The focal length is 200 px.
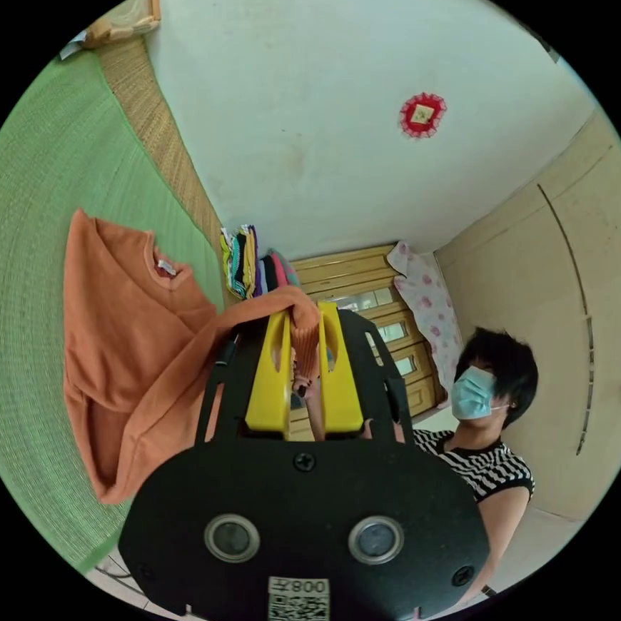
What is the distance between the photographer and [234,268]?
59.97 inches

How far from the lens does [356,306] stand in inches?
103.42

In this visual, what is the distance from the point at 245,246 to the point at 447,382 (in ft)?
9.579

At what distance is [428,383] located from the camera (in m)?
2.444

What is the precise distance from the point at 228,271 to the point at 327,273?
4.912ft

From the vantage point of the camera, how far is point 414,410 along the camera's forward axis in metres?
2.312

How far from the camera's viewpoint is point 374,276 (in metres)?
2.785

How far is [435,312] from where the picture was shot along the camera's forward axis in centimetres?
264.3

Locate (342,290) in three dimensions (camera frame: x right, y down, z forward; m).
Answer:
(0.423, -0.270, 2.665)

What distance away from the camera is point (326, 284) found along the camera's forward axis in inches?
104.83

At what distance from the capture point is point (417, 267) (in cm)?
291.5

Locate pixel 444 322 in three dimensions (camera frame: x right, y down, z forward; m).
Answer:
(1.966, 0.171, 2.595)

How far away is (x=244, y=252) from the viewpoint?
1.586 m

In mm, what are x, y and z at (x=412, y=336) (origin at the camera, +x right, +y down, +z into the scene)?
(1436, 362, 2616)
